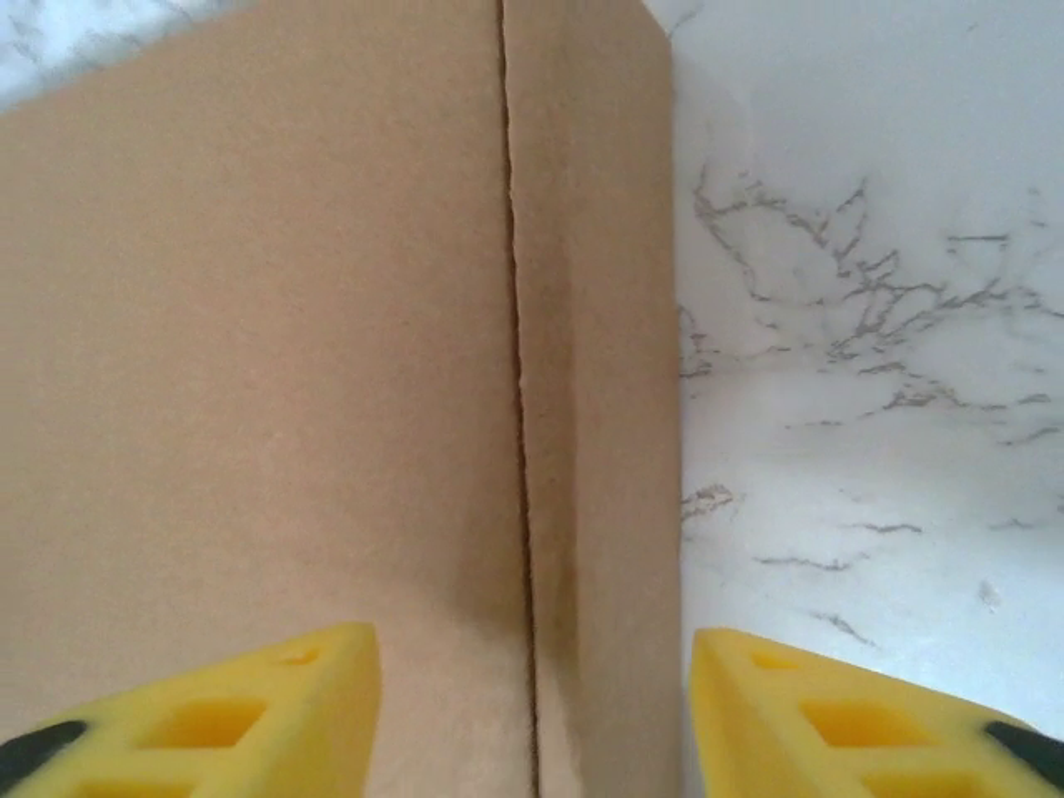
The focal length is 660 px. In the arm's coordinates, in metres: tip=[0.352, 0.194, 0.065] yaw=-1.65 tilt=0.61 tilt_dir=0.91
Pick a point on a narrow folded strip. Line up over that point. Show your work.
Narrow folded strip: pixel (591, 366)
Where the gripper would land: (544, 649)
Offset right in the picture ≈ 0.004 m
Offset up in the picture ≈ 0.041 m
Picture right, in the arm's axes = (cos(yaw), sin(yaw)) = (cos(-1.65), sin(-1.65)) = (-0.079, -0.997)
Picture up, in the arm's axes = (-sin(yaw), cos(yaw)) = (0.997, -0.079)
Move = offset right × picture right + offset up × picture up = 0.004 × (-0.079, -0.997) + 0.041 × (0.997, -0.079) = (0.041, -0.007) m
Target = tip + move = (0.352, 0.194) + (0.041, -0.007) = (0.393, 0.187) m
Distance to move = √(0.041² + (-0.007)²) = 0.042 m
Lined up to begin with (within 0.02 m)? 0.042 ≥ 0.02, so no
